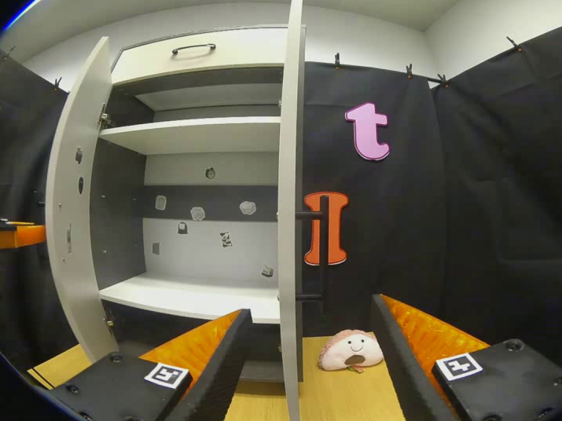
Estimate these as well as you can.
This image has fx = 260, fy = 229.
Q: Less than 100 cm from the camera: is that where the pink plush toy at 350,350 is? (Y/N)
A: Y
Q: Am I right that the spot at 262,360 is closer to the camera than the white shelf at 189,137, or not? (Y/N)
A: N
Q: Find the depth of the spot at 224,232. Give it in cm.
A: 80.8 cm from the camera.
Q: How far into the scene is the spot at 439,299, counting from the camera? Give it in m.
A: Its depth is about 0.909 m.
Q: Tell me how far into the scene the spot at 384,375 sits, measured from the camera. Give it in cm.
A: Around 66.2 cm.
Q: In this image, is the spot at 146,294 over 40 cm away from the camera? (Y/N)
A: Y
